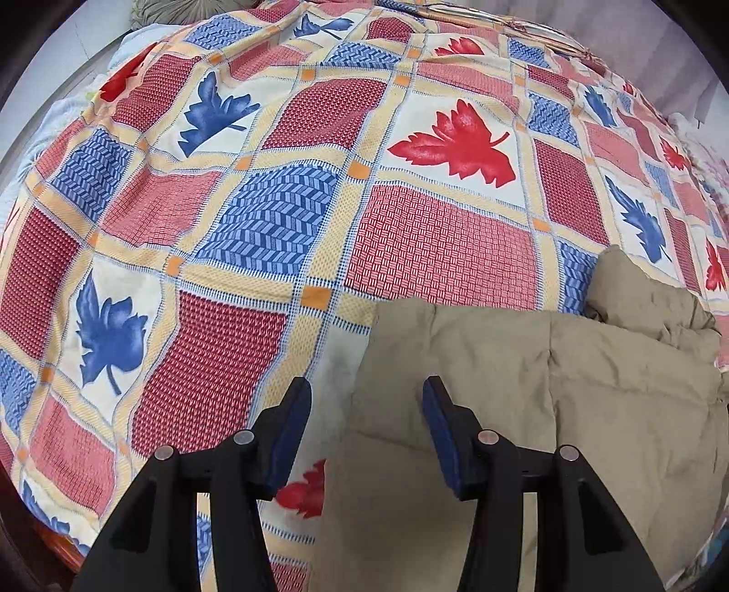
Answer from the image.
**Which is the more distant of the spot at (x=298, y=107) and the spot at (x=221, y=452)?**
The spot at (x=298, y=107)

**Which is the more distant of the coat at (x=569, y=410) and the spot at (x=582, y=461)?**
The coat at (x=569, y=410)

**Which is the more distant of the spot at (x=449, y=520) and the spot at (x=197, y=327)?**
The spot at (x=197, y=327)

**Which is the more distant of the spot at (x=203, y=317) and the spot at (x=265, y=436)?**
The spot at (x=203, y=317)

